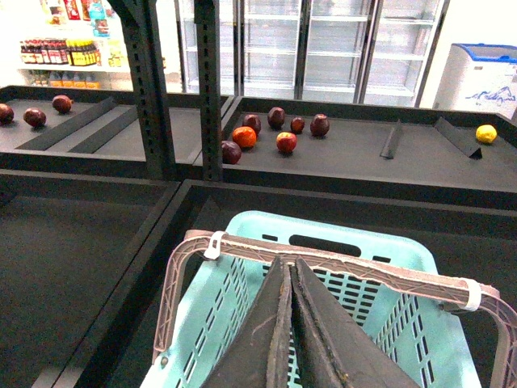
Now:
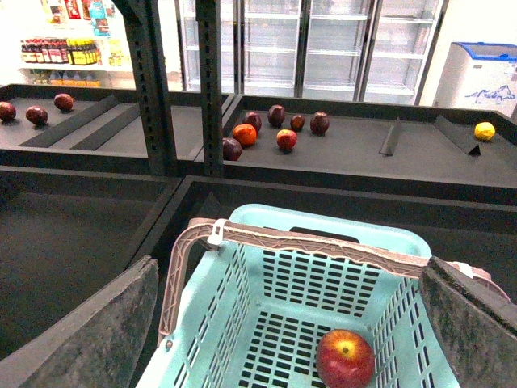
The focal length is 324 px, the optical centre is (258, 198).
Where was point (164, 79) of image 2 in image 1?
[162, 81]
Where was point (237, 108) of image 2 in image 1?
[237, 110]
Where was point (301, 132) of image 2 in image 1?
[301, 134]
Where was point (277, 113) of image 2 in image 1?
[277, 115]
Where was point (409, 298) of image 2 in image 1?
[412, 309]
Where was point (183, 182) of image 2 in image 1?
[182, 186]
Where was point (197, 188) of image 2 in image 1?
[195, 193]
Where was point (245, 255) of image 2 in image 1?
[243, 264]
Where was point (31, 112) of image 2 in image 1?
[29, 114]
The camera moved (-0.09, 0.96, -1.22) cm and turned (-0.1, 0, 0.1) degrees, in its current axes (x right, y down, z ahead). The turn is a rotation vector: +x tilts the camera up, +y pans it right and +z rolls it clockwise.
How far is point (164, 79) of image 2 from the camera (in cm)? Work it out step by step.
Same point in image 1: (162, 81)
Lens distortion: small
Corrected for the turn = (162, 81) rotated by (0.1, 0, -0.1) degrees = (162, 81)
Disparity in x = 162 - 164 = -2 px, too small to triangulate
Estimated depth: about 77.4 cm
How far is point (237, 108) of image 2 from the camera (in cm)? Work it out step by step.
Same point in image 1: (237, 110)
Lens distortion: small
Corrected for the turn = (237, 110) rotated by (0.1, 0, -0.1) degrees = (237, 109)
Disparity in y = 109 - 108 = 1 px, too small to triangulate
Estimated depth: about 149.5 cm
